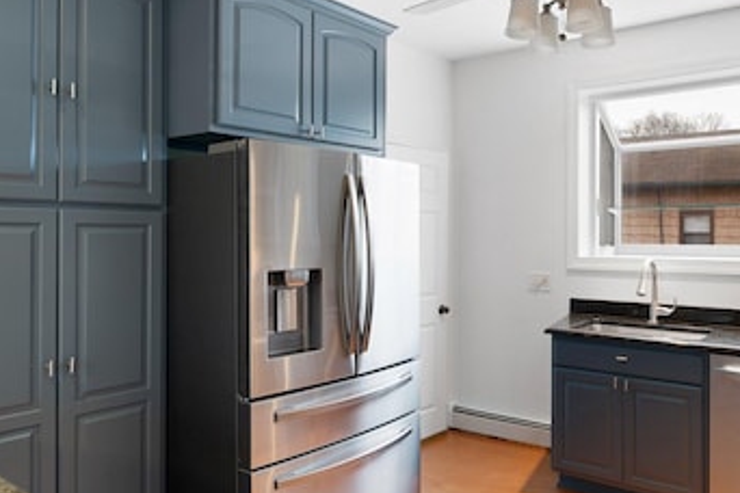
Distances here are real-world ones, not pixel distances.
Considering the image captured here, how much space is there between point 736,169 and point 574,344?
139 cm

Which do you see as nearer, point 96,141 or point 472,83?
point 96,141

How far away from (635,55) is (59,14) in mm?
2846

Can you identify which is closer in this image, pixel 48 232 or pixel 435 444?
pixel 48 232

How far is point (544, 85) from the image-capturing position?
3942 millimetres

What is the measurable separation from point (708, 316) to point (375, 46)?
7.42 ft

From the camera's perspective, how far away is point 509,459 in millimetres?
3846

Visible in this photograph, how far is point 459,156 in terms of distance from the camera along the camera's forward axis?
4393mm

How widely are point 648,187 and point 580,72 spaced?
2.69 feet

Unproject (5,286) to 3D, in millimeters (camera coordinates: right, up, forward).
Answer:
(-1106, -120, 2235)

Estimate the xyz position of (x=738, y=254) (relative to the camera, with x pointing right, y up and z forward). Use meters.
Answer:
(2.05, -0.04, 3.28)

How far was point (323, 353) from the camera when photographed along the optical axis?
248 centimetres

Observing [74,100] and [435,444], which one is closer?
[74,100]

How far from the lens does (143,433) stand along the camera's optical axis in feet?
8.43

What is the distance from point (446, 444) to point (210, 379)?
2205 millimetres

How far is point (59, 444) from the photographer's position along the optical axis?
2.37 metres

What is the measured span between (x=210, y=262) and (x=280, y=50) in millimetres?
902

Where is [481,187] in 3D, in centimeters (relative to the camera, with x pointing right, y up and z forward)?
(77, 41, 428)

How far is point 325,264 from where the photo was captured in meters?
2.49

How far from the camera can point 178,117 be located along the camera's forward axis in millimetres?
2562

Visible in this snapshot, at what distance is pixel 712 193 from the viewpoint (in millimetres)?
3410
